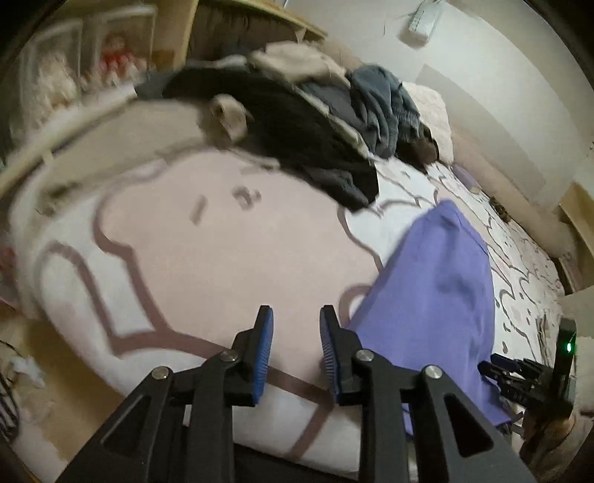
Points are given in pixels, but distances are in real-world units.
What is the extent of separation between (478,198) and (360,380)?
102.2 cm

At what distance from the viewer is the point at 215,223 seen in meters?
0.196

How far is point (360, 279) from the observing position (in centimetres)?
22.5

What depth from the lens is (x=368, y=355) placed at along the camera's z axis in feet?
0.244

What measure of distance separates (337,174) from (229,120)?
0.164m

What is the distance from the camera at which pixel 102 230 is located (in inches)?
5.65

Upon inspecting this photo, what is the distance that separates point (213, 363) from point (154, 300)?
92 millimetres

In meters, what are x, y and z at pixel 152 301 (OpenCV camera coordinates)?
(-0.099, 0.033, 0.134)

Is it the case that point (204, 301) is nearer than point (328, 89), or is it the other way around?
point (204, 301)

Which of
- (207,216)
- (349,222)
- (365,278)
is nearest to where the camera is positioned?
(207,216)

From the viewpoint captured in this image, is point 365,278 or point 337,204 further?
point 337,204

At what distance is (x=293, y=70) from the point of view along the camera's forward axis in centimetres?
32.2

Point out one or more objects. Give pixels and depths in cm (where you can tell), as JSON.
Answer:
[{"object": "white-and-pink blanket", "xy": [208, 260], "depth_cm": 17.1}, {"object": "purple garment", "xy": [438, 290]}]

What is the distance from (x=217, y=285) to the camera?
0.529 ft

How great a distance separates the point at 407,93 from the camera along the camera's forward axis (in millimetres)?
433

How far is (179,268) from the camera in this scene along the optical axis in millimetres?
156

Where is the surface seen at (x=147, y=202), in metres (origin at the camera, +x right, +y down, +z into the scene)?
(-0.138, -0.049, 0.179)

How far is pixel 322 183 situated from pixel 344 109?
227mm
